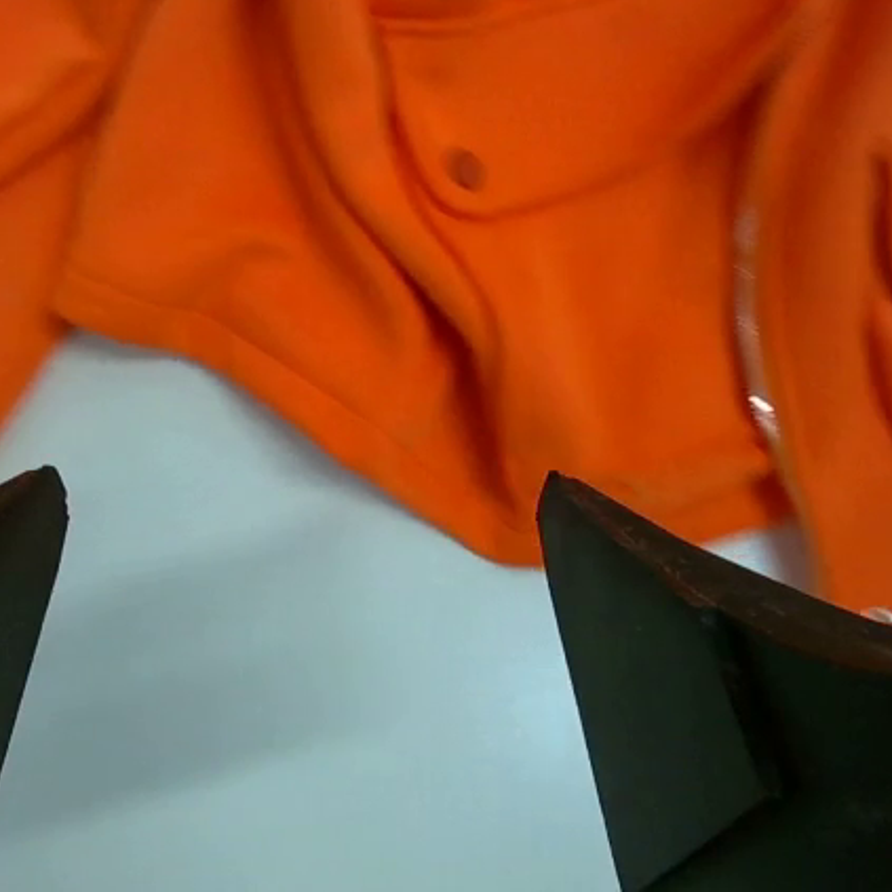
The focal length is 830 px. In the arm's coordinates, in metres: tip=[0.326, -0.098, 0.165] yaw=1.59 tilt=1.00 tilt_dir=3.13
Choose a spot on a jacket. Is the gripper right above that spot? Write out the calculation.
Jacket: pixel (604, 184)
Going straight down, the gripper lands at: (294, 491)
Gap right in the image ≈ 0.116 m
Gap up in the image ≈ 0.114 m
Image right, in the arm's axes = (cos(yaw), sin(yaw)) = (cos(1.59), sin(1.59)) = (-0.019, 1.000)
Image up, in the arm's axes = (-sin(yaw), cos(yaw)) = (-1.000, -0.019)
Move = gap right × image right + gap up × image up = 0.116 × (-0.019, 1.000) + 0.114 × (-1.000, -0.019) = (-0.116, 0.114) m
New position = tip + move = (0.326, -0.098) + (-0.116, 0.114) = (0.210, 0.016) m
Length of the move = √((-0.116)² + 0.114²) = 0.163 m
Lined up (within 0.02 m)? 0.163 ≥ 0.02, so no
